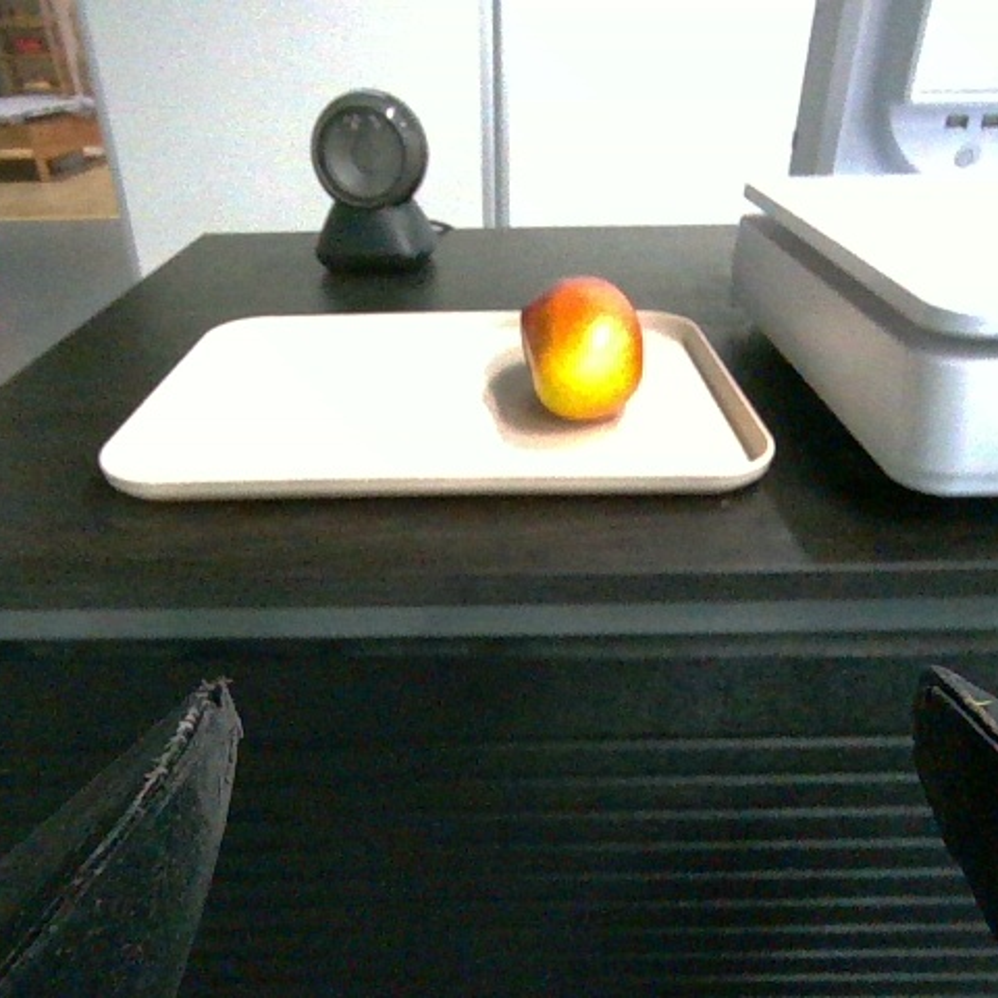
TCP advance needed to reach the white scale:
0.216 m
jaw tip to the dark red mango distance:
0.312 m
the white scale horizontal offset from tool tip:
right by 0.155 m
